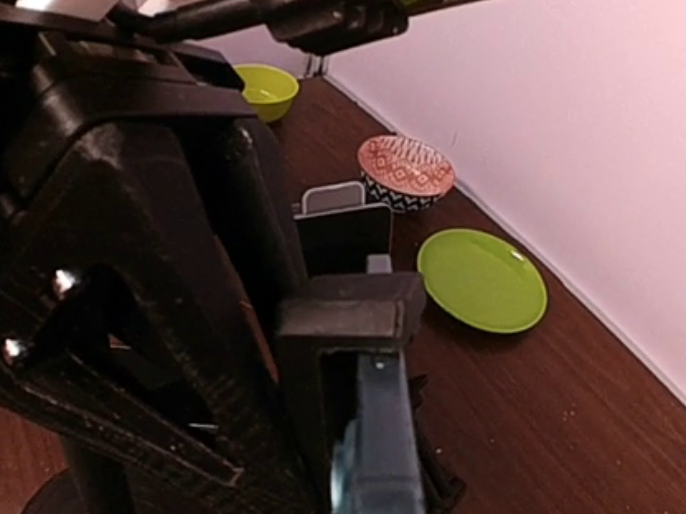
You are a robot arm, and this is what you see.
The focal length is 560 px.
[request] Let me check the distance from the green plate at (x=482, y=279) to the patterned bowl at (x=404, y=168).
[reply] The straight-line distance between the green plate at (x=482, y=279) and the patterned bowl at (x=404, y=168) is 7.0 inches.
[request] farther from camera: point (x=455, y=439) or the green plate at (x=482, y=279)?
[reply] Between point (x=455, y=439) and the green plate at (x=482, y=279), the greater distance from the camera belongs to the green plate at (x=482, y=279).
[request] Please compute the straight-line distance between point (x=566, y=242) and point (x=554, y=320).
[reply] The real-world distance between point (x=566, y=242) and point (x=554, y=320) is approximately 4.4 inches.
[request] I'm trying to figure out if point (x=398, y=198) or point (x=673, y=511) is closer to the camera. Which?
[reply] Point (x=398, y=198) and point (x=673, y=511) differ in depth, and the closer of them is point (x=673, y=511).
